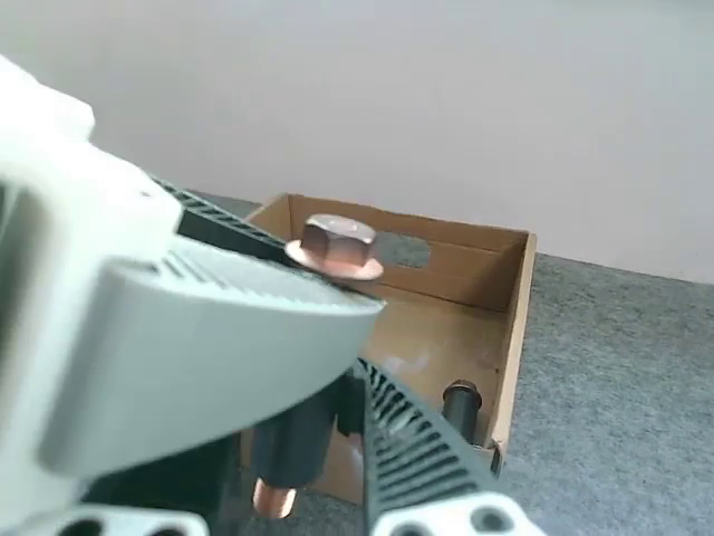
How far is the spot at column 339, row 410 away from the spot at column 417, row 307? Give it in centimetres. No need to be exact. About 27 centimetres.
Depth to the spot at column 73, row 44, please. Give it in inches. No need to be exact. About 20 inches.
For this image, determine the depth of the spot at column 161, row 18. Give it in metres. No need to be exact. About 0.47 metres.
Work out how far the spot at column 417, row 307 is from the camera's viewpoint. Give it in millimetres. About 381 millimetres.
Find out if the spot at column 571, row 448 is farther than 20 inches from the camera No.
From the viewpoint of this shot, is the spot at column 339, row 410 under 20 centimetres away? Yes.
